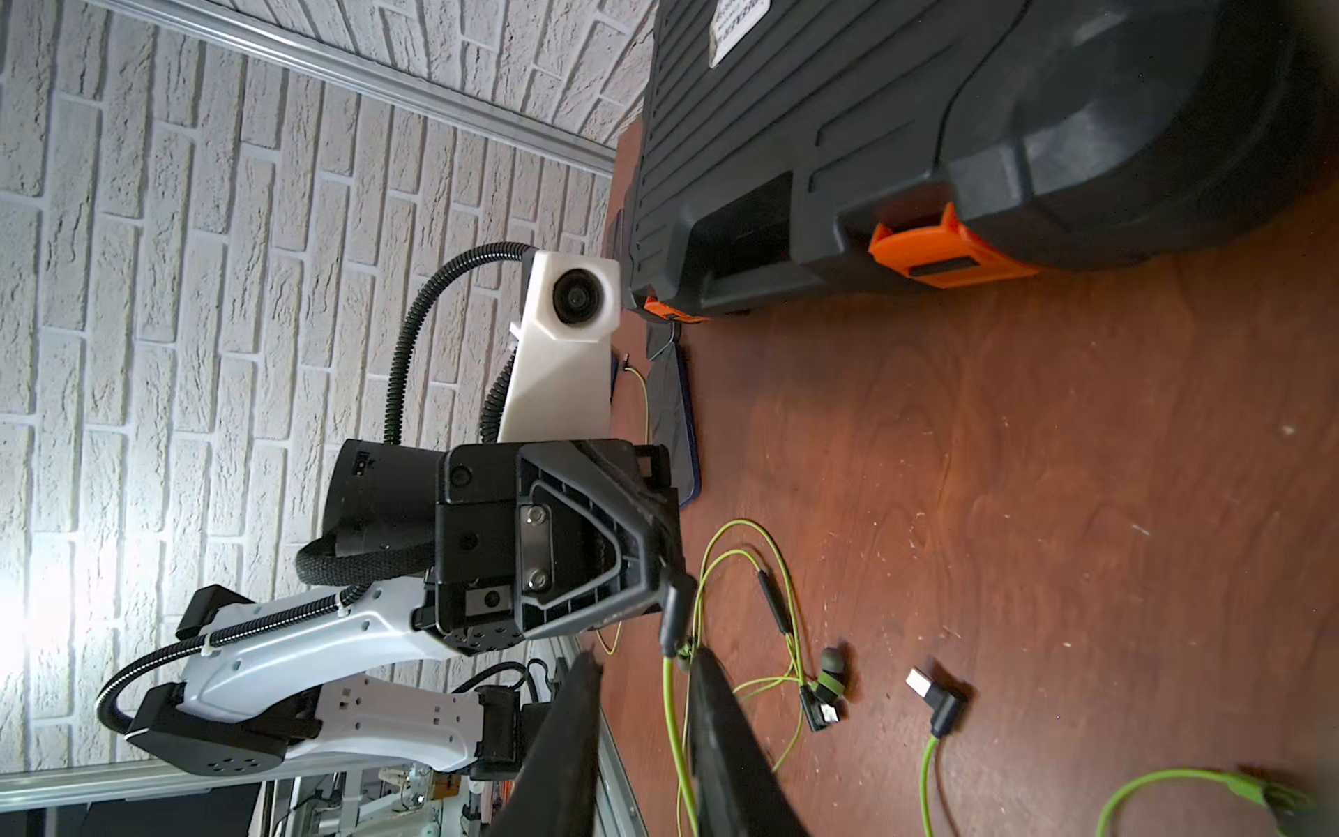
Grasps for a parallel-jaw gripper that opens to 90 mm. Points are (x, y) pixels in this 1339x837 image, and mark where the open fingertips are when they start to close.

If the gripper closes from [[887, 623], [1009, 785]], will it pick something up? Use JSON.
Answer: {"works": true}

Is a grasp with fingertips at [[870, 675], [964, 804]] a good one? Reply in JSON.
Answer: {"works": false, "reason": "misses"}

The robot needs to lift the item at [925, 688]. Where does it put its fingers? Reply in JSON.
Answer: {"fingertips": [[898, 642], [984, 764]]}

